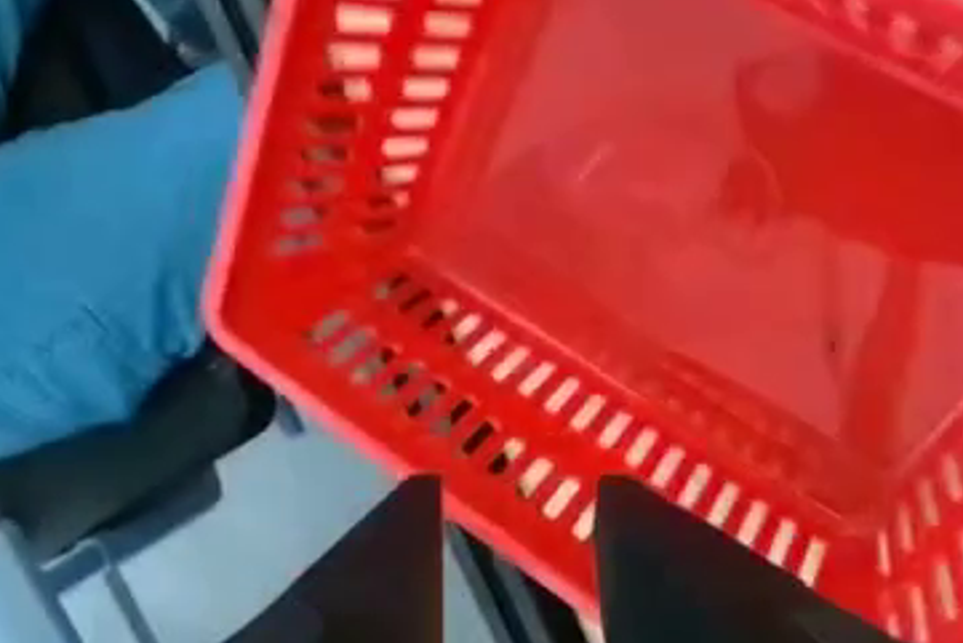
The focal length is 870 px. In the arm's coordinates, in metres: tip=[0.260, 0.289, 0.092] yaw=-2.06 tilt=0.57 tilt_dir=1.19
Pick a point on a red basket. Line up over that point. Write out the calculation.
Red basket: at (702, 220)
Going straight down, the gripper lands at: (737, 306)
Gap right in the picture: about -0.009 m
Gap up in the picture: about 0.017 m
Picture right, in the arm's axes = (cos(yaw), sin(yaw)) = (cos(-2.06), sin(-2.06)) = (-0.470, -0.883)
Picture up, in the arm's axes = (-sin(yaw), cos(yaw)) = (0.883, -0.470)
Move = gap right * picture right + gap up * picture up = -0.009 * (-0.470, -0.883) + 0.017 * (0.883, -0.470) = (0.019, 0.000) m
Goal = tip + move = (0.260, 0.289) + (0.019, 0.000) = (0.279, 0.289) m
Length of the move = sqrt(0.019^2 + 0.000^2) = 0.019 m
Lined up before the move (within 0.02 m)? 0.019 < 0.02, so yes
